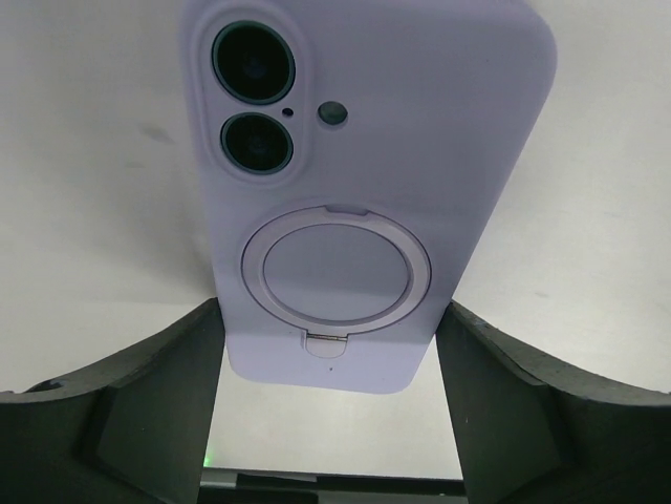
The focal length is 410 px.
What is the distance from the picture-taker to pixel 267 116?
8.5cm

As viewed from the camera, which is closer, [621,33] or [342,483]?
[621,33]

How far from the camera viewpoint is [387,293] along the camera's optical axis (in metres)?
0.124

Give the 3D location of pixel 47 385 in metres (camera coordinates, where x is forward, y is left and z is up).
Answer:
(0.073, 0.052, -0.023)

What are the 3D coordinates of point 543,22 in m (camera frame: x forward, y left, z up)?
(0.072, -0.037, 0.042)

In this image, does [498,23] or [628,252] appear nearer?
[498,23]

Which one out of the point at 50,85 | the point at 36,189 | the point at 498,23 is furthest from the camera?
the point at 36,189

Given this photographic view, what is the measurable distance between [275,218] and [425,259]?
0.138 feet

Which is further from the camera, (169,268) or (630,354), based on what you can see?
(630,354)

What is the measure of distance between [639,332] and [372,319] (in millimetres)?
107

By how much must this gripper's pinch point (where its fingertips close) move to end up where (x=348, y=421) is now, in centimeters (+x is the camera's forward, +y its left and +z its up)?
(7.9, -0.8, -7.4)

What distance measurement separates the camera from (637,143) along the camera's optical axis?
0.098 m

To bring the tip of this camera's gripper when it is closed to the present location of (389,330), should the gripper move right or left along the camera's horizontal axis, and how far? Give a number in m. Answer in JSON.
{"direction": "right", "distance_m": 0.019}

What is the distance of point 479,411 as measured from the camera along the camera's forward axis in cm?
10.1

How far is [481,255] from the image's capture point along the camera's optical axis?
0.128 m

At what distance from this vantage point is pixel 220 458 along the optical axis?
28.7cm

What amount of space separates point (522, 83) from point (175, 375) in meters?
0.098

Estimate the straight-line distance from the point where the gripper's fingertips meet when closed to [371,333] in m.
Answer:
0.019

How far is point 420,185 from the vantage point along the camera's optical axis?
0.096 meters

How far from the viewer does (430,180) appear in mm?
95

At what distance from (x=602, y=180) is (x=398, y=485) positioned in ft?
0.937

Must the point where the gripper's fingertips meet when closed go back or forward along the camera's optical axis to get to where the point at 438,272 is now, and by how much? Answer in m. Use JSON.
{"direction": "back", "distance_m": 0.032}

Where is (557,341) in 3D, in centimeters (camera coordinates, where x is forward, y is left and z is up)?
(16.2, -8.7, -3.3)

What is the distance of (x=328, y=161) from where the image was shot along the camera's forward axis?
93mm

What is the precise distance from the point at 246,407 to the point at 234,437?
0.048 metres

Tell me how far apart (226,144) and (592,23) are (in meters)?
0.078

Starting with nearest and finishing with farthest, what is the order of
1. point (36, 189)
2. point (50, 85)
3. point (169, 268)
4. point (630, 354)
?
point (50, 85), point (36, 189), point (169, 268), point (630, 354)
